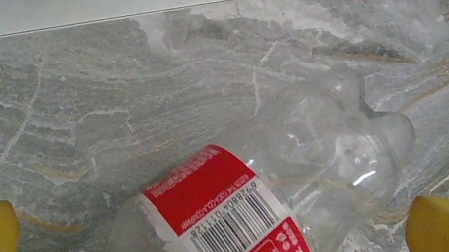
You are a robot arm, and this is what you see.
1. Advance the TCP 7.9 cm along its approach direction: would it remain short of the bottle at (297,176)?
no
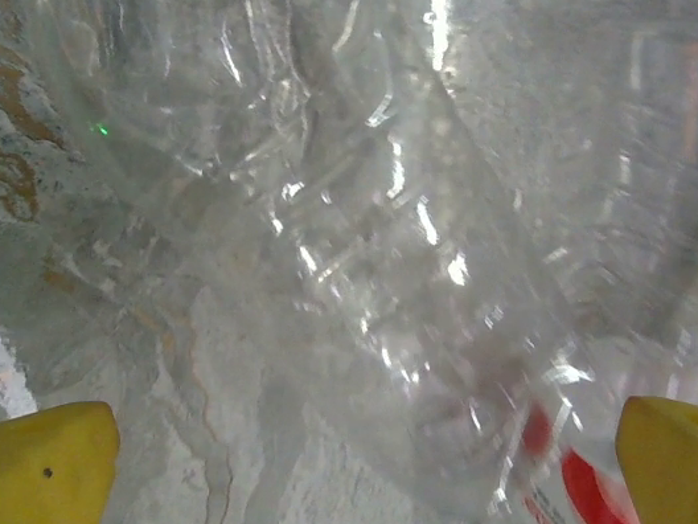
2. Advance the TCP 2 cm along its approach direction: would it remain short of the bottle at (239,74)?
yes
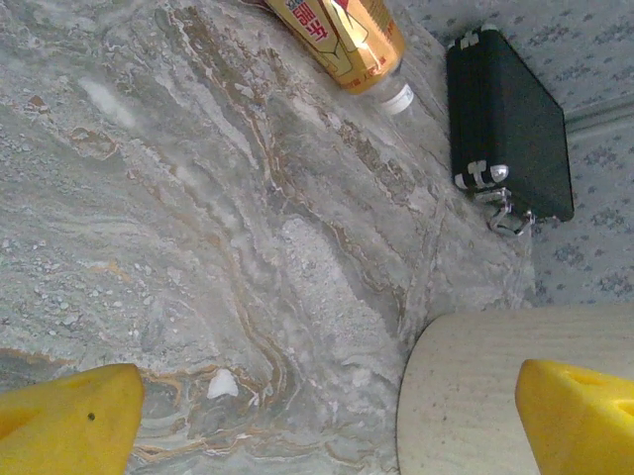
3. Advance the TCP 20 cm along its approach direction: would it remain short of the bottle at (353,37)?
yes
